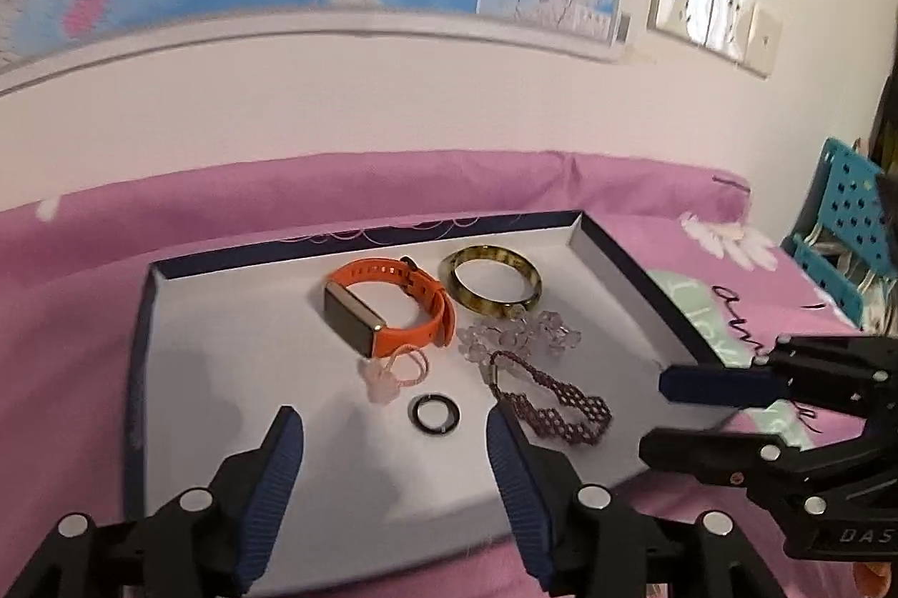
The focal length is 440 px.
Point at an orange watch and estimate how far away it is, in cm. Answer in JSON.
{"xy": [351, 317], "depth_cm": 21.6}
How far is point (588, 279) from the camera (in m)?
0.289
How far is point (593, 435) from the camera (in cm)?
19.1
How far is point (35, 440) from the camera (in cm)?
16.0
